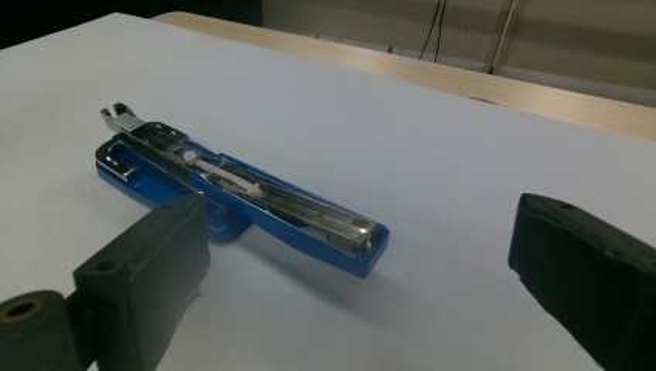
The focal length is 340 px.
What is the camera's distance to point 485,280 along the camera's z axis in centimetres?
17.0

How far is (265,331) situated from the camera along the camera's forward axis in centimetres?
15.5

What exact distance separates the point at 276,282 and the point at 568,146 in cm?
23.0

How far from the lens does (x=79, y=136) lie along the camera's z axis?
0.905 feet

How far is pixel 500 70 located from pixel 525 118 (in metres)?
1.190

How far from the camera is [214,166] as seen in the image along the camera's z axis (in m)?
0.193

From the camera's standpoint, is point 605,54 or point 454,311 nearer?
point 454,311

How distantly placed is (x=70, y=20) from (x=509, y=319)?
97.6 cm

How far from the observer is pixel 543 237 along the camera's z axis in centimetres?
7.9

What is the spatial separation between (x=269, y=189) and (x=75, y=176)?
163 millimetres

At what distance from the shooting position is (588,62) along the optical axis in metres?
1.125

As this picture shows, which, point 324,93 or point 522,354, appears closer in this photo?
point 522,354

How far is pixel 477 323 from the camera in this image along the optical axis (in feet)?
0.505

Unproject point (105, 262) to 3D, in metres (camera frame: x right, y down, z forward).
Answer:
(-0.040, 0.014, 0.060)

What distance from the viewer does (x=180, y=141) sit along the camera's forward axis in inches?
8.39

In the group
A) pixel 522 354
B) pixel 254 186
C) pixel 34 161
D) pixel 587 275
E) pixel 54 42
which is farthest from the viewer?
pixel 54 42

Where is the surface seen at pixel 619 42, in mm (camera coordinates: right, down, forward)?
(925, -454, 1054)

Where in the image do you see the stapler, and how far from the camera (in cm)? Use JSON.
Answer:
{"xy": [232, 189], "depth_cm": 18.0}
